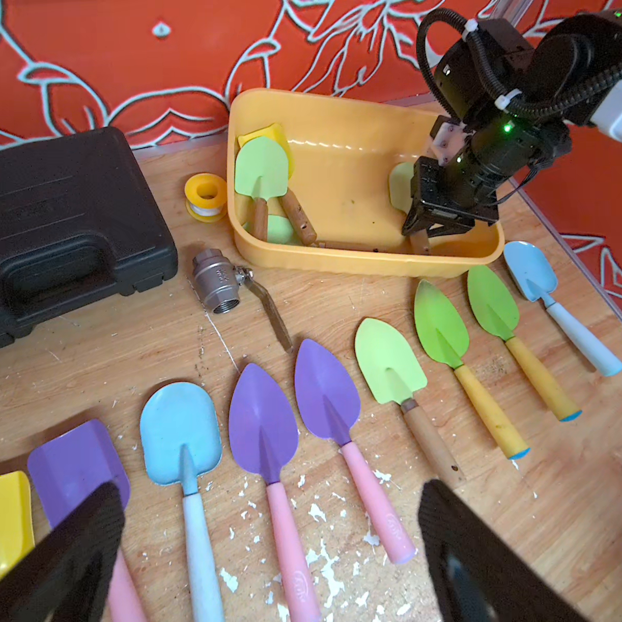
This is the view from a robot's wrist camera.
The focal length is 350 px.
The storage box located at <357, 263> sits, compared with the blue shovel located at <180, 425>, to the right in the photo.
In the image, the purple shovel located at <263, 425> is, relative to the storage box located at <357, 263>, on the left.
Sliding the storage box located at <357, 263> over to the blue shovel located at <180, 425> would move it in the image in this vertical direction: down.
